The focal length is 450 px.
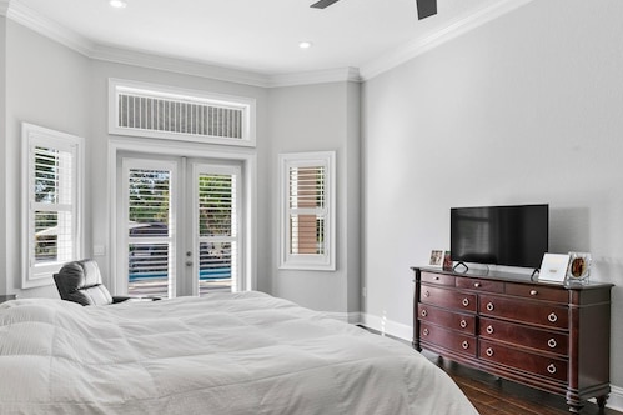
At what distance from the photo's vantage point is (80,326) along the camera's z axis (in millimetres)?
2055

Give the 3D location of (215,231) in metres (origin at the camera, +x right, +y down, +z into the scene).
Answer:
(-1.23, 0.31, 5.66)

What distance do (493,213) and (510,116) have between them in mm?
897

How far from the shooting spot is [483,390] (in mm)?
3589

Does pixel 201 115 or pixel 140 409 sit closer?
pixel 140 409

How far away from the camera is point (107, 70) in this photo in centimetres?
498

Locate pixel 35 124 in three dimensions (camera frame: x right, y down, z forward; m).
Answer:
(-2.60, -0.78, 4.10)

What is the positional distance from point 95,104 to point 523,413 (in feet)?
16.2

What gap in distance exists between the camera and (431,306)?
13.9ft

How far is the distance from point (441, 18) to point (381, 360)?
3718 millimetres

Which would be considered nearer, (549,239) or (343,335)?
(343,335)

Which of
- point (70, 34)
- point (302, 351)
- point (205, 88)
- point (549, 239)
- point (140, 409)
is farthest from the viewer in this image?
point (205, 88)

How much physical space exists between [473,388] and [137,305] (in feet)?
8.75

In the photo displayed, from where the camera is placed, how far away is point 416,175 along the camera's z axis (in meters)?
5.11

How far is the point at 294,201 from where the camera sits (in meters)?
5.94

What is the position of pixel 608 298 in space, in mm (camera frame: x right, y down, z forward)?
(2087, 643, 3325)

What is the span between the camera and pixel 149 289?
5.16m

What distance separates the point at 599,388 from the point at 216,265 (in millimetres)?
4032

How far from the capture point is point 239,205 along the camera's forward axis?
19.2 ft

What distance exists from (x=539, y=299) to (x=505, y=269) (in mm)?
798

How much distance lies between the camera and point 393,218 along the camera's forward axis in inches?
212

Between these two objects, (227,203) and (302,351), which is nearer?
(302,351)

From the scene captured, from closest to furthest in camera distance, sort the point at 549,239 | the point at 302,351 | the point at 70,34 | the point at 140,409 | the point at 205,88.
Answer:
1. the point at 140,409
2. the point at 302,351
3. the point at 549,239
4. the point at 70,34
5. the point at 205,88
